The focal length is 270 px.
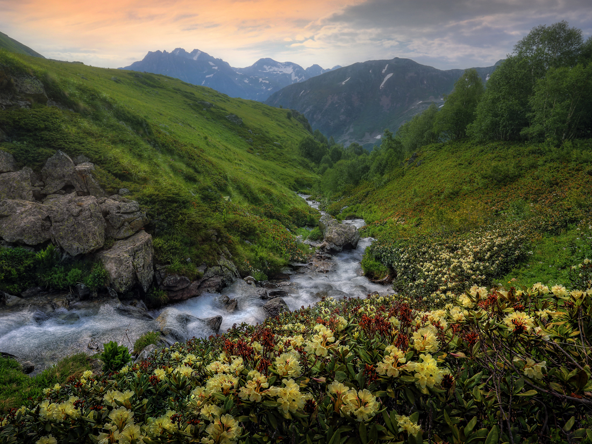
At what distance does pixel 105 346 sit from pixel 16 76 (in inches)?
901

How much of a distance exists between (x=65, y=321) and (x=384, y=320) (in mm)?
13775

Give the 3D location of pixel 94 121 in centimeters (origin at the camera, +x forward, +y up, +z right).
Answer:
(2333, 906, -1813)

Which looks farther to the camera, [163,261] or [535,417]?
[163,261]

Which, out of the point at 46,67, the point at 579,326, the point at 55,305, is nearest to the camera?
the point at 579,326

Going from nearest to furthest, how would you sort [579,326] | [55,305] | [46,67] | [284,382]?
[284,382], [579,326], [55,305], [46,67]

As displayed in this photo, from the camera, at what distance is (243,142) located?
7065 centimetres

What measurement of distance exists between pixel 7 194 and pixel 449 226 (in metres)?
28.8

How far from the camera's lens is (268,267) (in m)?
20.0

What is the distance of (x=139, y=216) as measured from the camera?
52.6 feet

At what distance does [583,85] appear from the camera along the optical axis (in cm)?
2362

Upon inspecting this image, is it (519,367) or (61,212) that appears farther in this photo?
(61,212)

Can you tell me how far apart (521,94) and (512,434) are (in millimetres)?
40638

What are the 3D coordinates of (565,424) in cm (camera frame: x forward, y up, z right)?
(266, -193, 258)

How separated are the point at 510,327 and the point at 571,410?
906 mm

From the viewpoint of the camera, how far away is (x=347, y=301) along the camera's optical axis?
12.3 meters

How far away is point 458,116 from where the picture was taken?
3934 centimetres

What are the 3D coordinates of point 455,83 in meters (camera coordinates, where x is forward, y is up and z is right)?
(42.54, 22.14, 25.35)

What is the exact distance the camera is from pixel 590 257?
1053 cm

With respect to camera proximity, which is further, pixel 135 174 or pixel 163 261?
pixel 135 174

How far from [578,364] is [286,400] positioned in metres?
2.93

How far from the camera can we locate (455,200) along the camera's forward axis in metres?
25.9

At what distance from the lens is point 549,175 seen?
2139 cm
